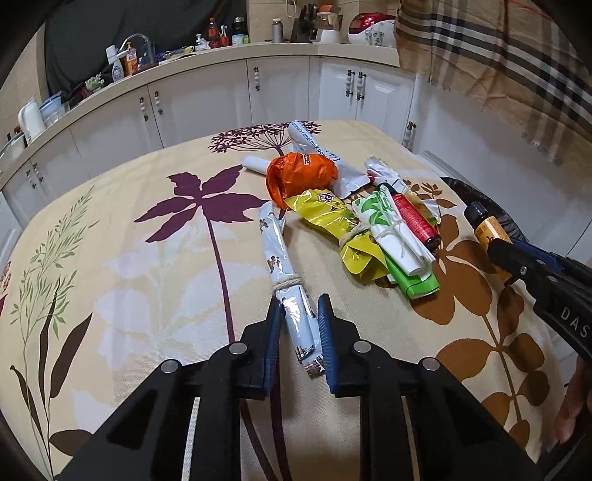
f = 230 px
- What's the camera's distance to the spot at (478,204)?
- roughly 5.4 inches
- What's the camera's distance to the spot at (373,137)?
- roughly 11.6 inches
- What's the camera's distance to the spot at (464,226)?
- roughly 7.0 inches
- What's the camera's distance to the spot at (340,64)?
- roughly 27.8 inches
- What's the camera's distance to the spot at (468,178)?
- roughly 17.6 inches
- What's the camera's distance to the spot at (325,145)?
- roughly 10.6 inches
